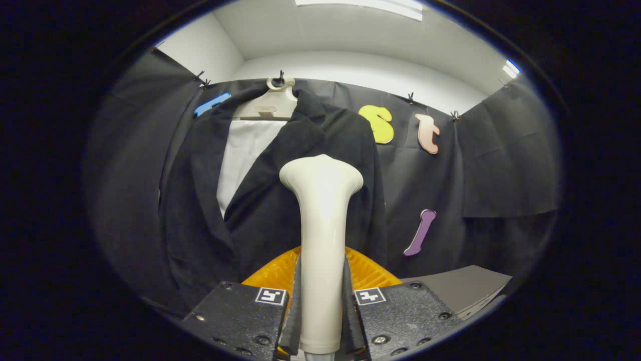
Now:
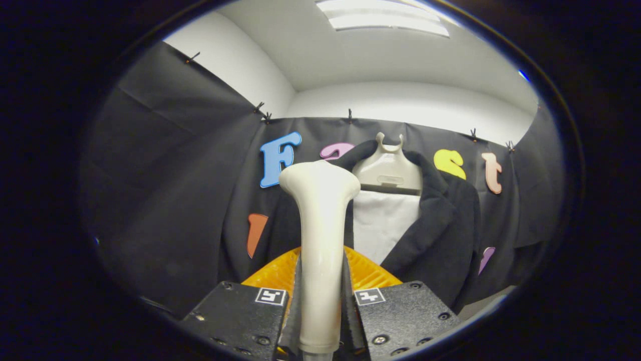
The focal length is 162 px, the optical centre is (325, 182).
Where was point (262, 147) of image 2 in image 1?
[196, 110]
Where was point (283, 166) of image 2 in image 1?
hidden
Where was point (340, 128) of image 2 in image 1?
hidden
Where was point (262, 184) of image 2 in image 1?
hidden
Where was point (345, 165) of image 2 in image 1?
[222, 105]
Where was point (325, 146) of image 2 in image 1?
hidden
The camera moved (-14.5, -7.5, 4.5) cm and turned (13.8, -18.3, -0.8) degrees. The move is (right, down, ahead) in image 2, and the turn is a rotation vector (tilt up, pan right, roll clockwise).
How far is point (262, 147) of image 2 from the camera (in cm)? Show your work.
Same point in image 1: (196, 110)
Lens distortion: too large to triangulate
Depth by eye ≈ 85.7 cm
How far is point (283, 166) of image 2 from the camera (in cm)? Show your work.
Same point in image 1: hidden, so can't triangulate
Depth by eye ≈ 80.6 cm
